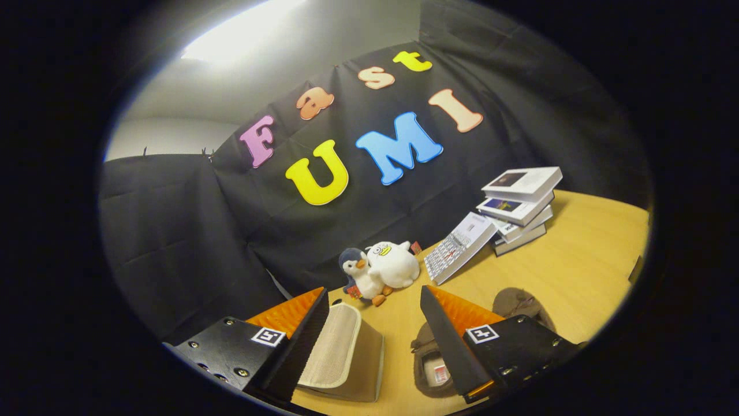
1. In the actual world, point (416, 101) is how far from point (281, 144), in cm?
79.8 centimeters
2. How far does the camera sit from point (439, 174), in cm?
84.6 centimeters
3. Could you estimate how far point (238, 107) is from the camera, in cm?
174.0 centimeters
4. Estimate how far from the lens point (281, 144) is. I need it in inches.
36.6 inches
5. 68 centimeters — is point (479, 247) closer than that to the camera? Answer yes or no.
yes
